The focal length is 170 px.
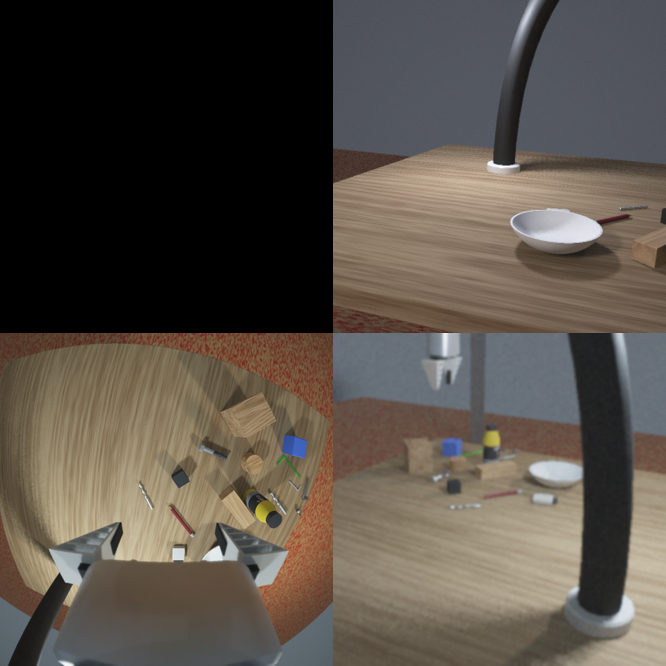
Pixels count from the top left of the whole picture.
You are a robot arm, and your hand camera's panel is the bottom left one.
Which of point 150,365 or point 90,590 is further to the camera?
point 150,365

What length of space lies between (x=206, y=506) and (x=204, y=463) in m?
0.101

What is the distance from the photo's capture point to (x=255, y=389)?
0.280 m

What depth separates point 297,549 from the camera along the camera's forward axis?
152.2 centimetres

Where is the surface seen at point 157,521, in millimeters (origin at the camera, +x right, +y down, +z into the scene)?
(-22, 53, 405)

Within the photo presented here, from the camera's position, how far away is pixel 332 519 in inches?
53.77

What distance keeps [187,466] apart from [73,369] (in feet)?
1.164

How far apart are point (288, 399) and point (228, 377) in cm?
15.9

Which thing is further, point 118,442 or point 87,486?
point 87,486

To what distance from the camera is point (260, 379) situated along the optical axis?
270mm

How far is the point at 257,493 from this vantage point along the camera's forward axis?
1.099 ft

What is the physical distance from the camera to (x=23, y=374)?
0.850 ft

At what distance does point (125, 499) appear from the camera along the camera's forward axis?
386 millimetres

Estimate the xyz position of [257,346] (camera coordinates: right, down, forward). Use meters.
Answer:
(0.724, -1.218, 0.831)

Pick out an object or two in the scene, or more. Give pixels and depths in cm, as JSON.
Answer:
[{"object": "bolt", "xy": [212, 451], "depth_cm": 32.7}, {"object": "pencil", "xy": [181, 521], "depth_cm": 39.3}, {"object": "bottle", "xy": [262, 508], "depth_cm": 28.8}, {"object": "cylinder", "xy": [251, 463], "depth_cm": 31.6}, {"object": "block", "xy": [236, 507], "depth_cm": 35.3}]

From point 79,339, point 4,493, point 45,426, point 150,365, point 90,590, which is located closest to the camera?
point 90,590

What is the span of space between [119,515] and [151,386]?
0.303 m

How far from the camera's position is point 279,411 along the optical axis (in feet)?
0.961
